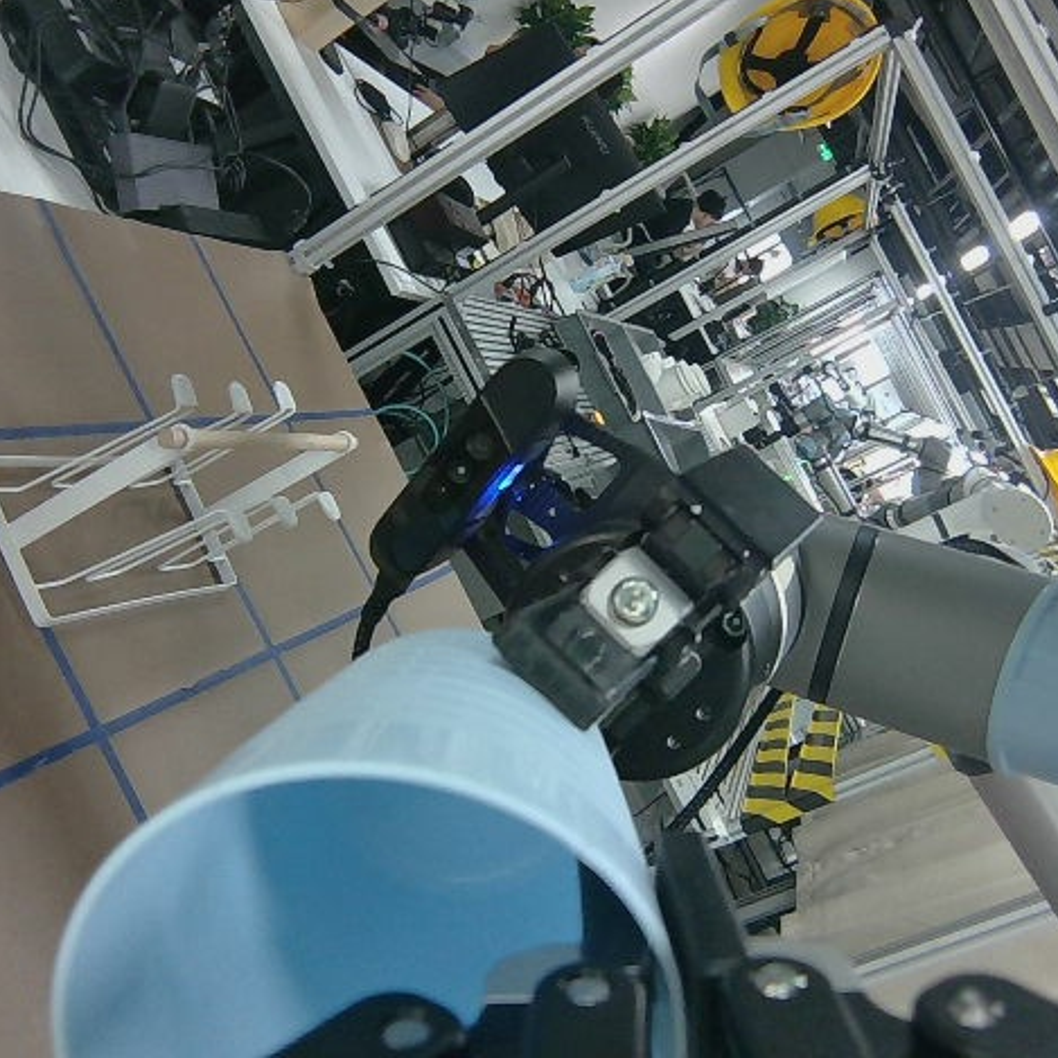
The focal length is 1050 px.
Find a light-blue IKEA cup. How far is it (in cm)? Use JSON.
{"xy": [395, 838], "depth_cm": 20.4}
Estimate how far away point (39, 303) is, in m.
0.908
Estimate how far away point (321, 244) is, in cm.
140.5
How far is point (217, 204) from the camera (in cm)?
130.2
